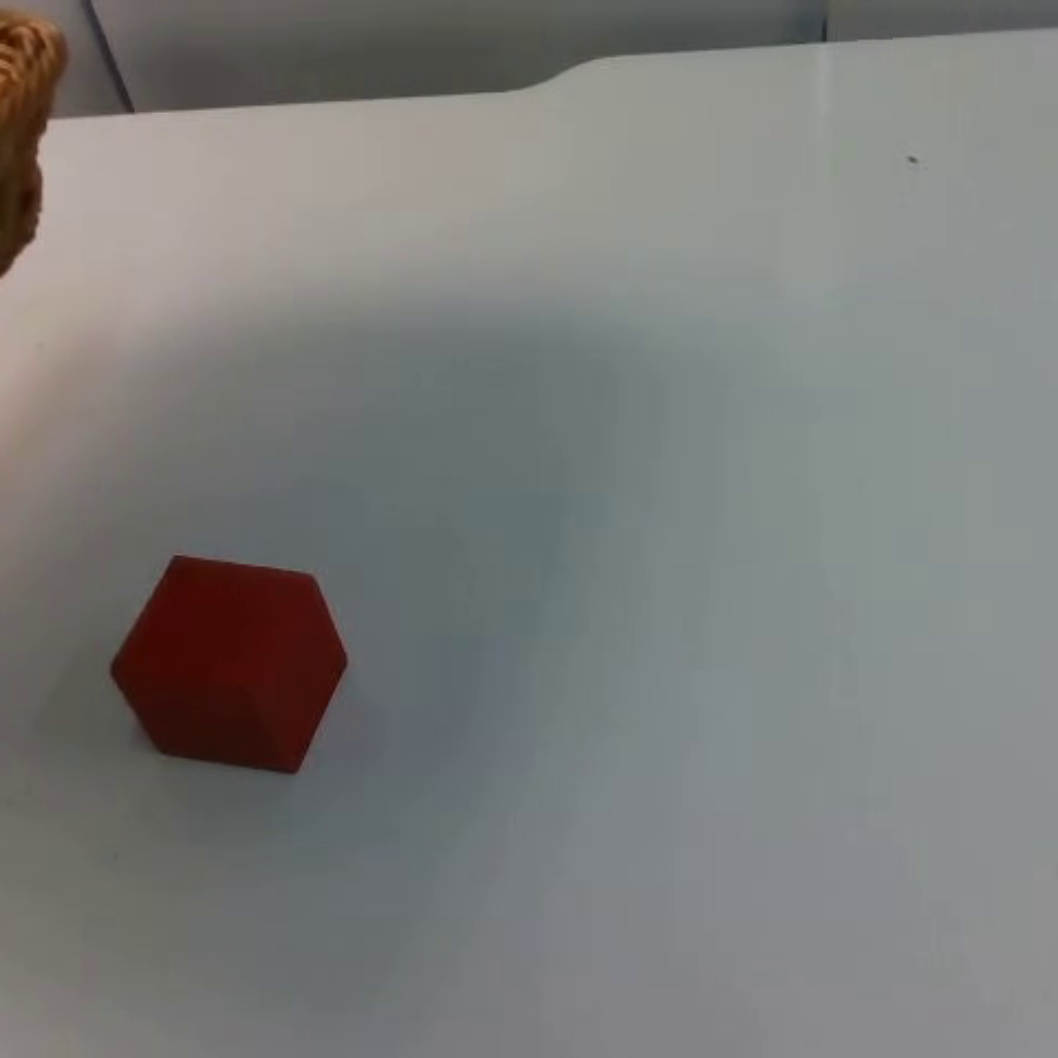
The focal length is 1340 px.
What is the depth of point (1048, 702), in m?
0.456
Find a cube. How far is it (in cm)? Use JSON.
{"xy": [230, 664], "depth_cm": 41.9}
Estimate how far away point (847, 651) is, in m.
0.474
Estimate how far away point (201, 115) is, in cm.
71.9
